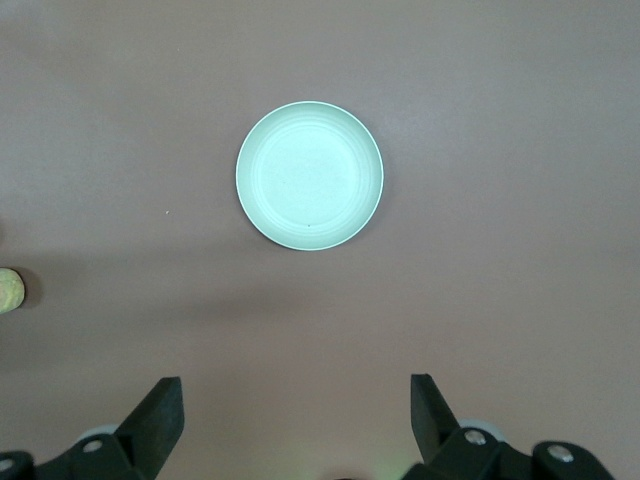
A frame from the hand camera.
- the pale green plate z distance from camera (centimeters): 60.6
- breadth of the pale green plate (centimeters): 22.6
